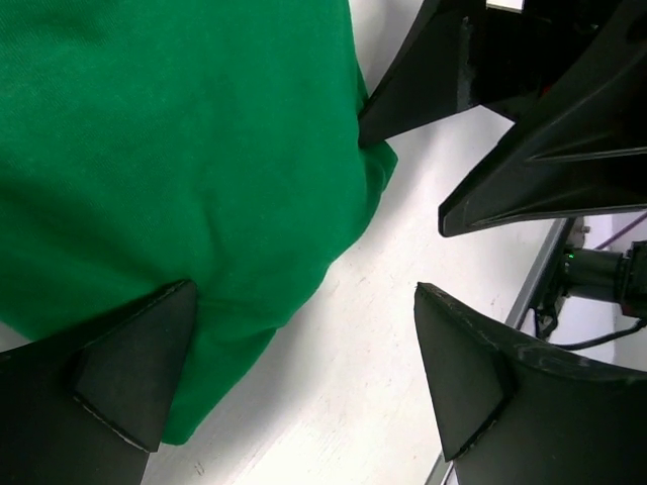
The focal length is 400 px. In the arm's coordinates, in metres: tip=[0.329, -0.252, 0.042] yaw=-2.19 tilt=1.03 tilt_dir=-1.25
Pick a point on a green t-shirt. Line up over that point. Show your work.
Green t-shirt: pixel (182, 152)
Where the gripper would land: (260, 280)
Gap right in the image ≈ -0.033 m
Gap up in the image ≈ 0.051 m
Image right, in the arm's axes = (cos(yaw), sin(yaw)) = (cos(-2.19), sin(-2.19)) = (-0.580, -0.814)
Image up, in the arm's axes = (-sin(yaw), cos(yaw)) = (0.814, -0.580)
Move = gap right × image right + gap up × image up = -0.033 × (-0.580, -0.814) + 0.051 × (0.814, -0.580) = (0.061, -0.003) m
Goal = tip + move = (0.329, -0.252) + (0.061, -0.003) = (0.390, -0.255) m
Distance to move = √(0.061² + (-0.003)²) = 0.061 m
Lined up to begin with (within 0.02 m)? 0.061 ≥ 0.02, so no
